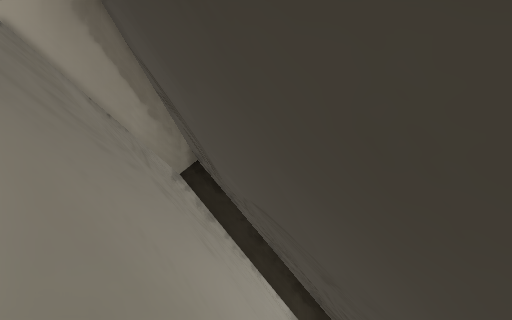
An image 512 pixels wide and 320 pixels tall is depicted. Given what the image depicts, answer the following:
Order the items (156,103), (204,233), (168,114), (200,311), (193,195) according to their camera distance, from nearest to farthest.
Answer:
(200,311)
(204,233)
(156,103)
(168,114)
(193,195)

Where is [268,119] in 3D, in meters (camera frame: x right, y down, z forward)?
(0.010, -0.034, 0.199)

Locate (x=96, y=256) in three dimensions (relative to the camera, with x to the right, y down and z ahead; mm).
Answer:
(-109, 66, 164)

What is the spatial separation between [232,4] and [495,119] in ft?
0.418

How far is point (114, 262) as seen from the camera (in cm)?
17.8

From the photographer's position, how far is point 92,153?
31.9cm

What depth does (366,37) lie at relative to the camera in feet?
0.271

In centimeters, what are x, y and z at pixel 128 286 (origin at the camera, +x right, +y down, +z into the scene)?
(-9.1, 9.0, 17.1)

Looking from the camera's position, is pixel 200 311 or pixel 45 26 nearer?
pixel 200 311

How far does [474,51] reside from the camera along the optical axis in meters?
0.062

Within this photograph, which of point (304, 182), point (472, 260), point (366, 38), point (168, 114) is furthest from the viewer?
point (168, 114)

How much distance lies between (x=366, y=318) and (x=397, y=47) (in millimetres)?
537

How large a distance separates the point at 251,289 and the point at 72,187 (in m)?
0.616

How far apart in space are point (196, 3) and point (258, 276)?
1301 millimetres

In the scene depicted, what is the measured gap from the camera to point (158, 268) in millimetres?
238

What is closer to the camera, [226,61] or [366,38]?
[366,38]

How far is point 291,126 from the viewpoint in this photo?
0.569ft

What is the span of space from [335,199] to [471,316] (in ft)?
0.347

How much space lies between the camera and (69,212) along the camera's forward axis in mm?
174

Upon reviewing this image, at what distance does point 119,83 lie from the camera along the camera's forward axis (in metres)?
0.680

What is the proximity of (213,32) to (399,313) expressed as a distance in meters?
0.337

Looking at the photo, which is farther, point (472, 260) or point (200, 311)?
point (200, 311)

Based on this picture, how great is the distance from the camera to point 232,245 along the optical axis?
1.233 meters
